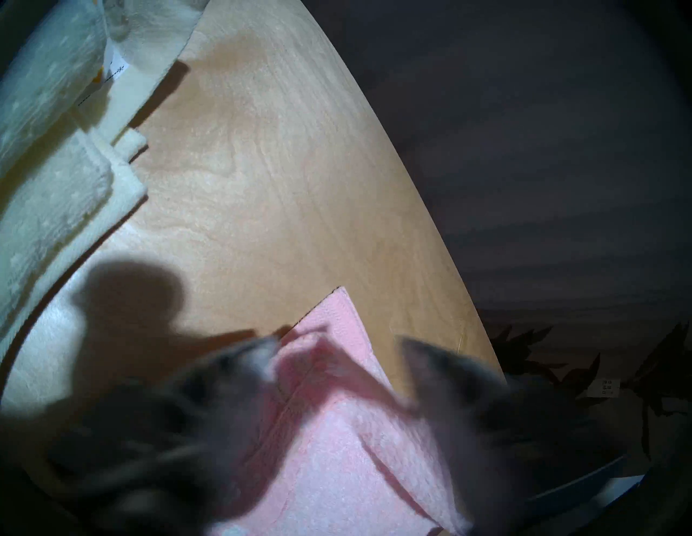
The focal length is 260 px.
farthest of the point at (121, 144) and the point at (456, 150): The point at (456, 150)
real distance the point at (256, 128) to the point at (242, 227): 6.3 cm
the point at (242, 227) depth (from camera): 14.3 cm
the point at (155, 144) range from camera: 11.2 cm
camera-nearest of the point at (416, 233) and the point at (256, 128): The point at (256, 128)
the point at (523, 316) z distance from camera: 105.6 cm
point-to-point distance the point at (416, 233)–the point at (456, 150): 60.5 cm
